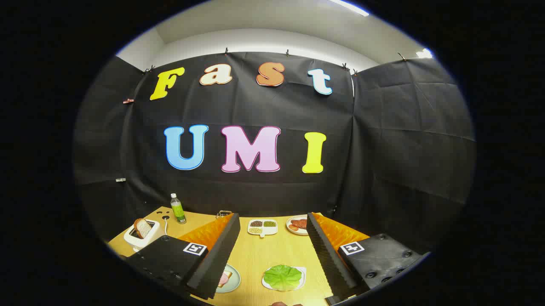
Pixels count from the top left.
**Say which is nearer to the lens: the green bottle at pixel x=177, y=209 or the wooden table at pixel x=255, y=254.**
The wooden table.

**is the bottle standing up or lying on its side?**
standing up

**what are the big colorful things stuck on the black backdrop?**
letters

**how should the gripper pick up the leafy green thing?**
pinch it gently so it doesn't tear

**Please report the distance between the lens and the surface at x=288, y=110. Measure in cm. Round it. Say it as you would aloud.**
Eighty-seven centimetres.

**Which lies at the greater depth: the surface at x=177, y=173 or the divided dish at pixel x=262, y=227?**
The surface at x=177, y=173.

**Judging by depth only, is the surface at x=259, y=83 nearer to the viewer than the surface at x=181, y=221? Return a boolean.**
False

